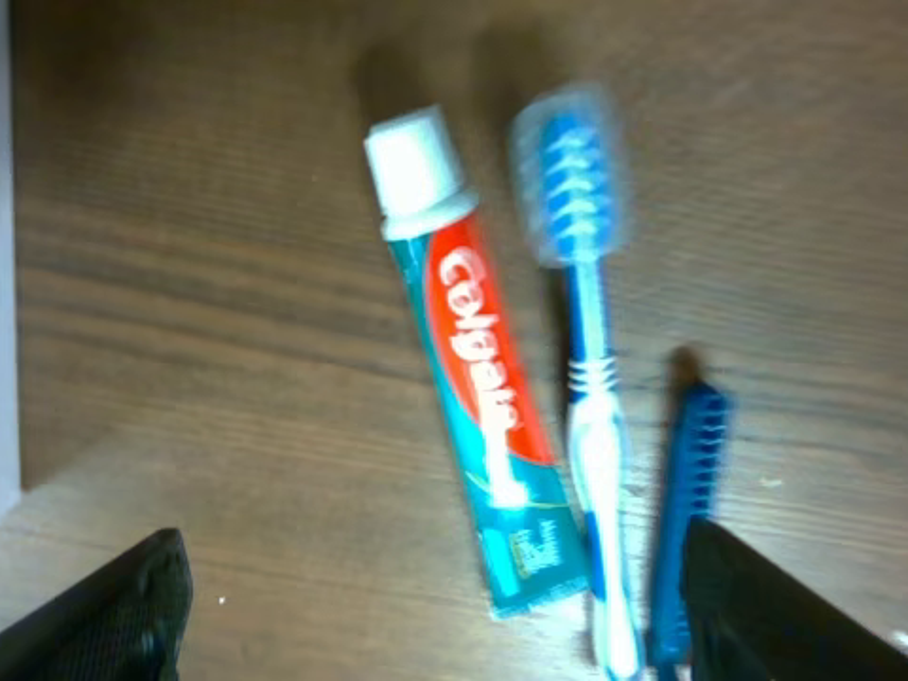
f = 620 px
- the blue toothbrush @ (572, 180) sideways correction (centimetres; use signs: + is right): 3.4
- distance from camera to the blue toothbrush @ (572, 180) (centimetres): 13.0
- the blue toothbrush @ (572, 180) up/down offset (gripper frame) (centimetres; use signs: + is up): 4.7
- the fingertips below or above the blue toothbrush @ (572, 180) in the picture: below
